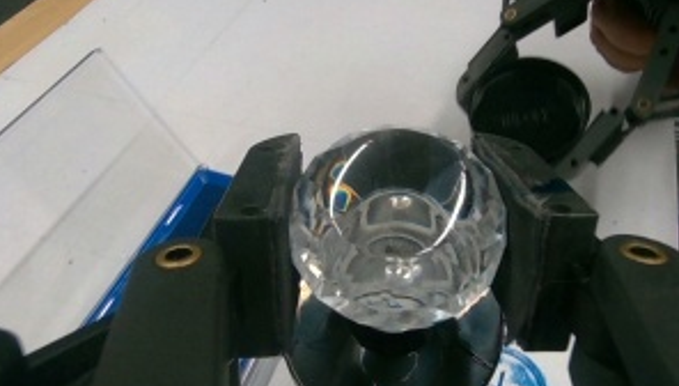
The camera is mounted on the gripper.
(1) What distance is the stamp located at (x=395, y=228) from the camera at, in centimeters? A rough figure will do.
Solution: 9 cm from the camera.
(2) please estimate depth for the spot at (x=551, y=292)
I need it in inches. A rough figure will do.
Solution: I'd say 3 in.
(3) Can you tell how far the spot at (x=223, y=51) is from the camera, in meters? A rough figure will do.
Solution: I'd estimate 0.40 m.
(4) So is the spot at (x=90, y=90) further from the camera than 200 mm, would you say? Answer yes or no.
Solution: Yes.
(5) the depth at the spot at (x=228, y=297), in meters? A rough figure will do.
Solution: 0.07 m, roughly.
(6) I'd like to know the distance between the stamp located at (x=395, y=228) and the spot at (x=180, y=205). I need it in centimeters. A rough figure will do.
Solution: They're about 21 cm apart.
